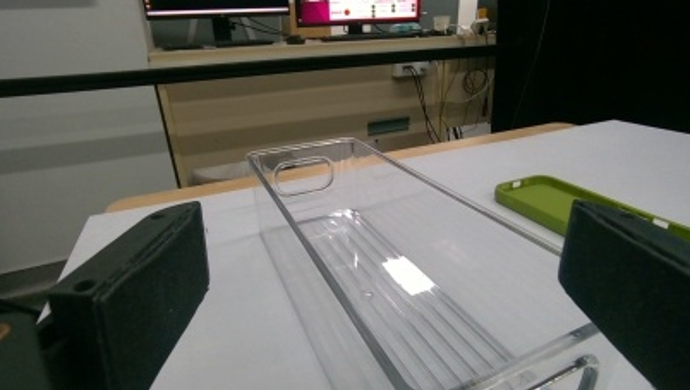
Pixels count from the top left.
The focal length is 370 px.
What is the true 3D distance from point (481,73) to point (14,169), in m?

About 1.895 meters apart.

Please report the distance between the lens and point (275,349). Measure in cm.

The camera is 21.0 centimeters from point (275,349).

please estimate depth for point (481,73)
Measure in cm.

178.8 centimeters from the camera.

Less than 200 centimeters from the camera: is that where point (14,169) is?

Yes.

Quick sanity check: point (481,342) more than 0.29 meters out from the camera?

No.

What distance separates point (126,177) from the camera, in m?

Close to 1.309 meters.

